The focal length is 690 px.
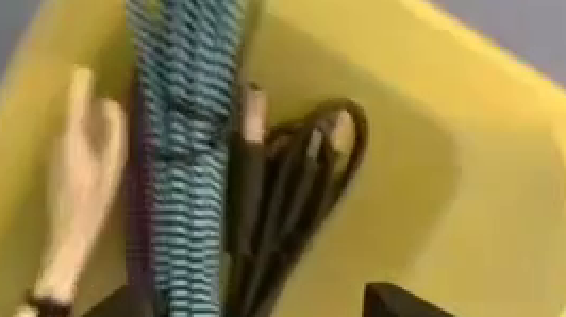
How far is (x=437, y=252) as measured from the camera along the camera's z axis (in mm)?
212

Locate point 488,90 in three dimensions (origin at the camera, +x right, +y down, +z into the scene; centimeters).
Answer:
(4.6, -1.5, 16.4)

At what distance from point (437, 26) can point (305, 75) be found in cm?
6.4

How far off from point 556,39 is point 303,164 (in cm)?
8.7

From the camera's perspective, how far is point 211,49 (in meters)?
0.135

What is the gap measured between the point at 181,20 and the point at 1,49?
83 mm

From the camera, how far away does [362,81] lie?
0.669 feet

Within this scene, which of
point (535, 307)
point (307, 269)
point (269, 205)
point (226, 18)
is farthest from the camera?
point (307, 269)

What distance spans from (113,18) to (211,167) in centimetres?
6.0

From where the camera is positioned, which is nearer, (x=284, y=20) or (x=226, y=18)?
(x=226, y=18)

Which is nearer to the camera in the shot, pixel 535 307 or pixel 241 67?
pixel 535 307

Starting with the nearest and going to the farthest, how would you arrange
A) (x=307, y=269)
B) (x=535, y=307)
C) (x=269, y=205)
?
(x=535, y=307)
(x=269, y=205)
(x=307, y=269)

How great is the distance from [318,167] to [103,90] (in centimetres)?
6.1

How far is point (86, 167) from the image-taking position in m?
0.171

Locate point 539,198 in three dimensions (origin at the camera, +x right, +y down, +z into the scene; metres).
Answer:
(0.063, 0.010, 0.181)

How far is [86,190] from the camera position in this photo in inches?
6.75

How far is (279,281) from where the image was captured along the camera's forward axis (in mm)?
187

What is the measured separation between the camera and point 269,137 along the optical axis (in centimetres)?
19.3

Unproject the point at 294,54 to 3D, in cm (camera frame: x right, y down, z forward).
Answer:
(0.3, -2.9, 19.9)

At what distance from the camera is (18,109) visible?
7.30 inches

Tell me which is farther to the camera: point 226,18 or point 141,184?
point 141,184

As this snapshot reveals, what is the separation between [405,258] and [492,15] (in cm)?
7.4

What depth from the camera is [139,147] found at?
17.8 centimetres
